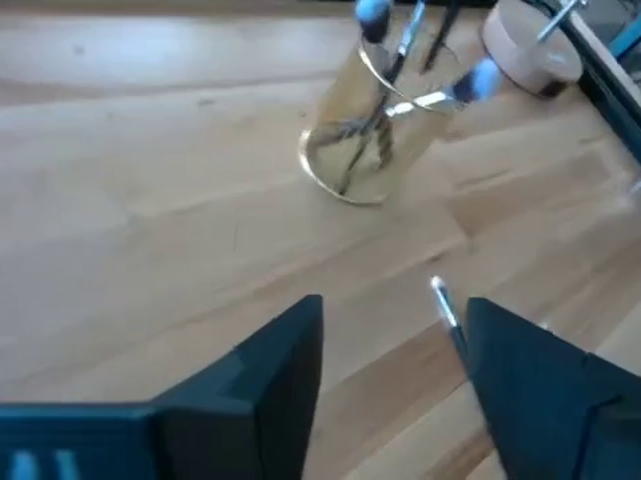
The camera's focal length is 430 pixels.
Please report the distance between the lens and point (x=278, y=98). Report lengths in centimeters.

34.1

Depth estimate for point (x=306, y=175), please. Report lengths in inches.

12.4

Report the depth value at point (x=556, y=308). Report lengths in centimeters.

35.1

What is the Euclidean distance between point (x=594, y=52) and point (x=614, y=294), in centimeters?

41.9

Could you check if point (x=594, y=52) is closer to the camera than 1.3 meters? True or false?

True.

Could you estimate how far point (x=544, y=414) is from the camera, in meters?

0.067

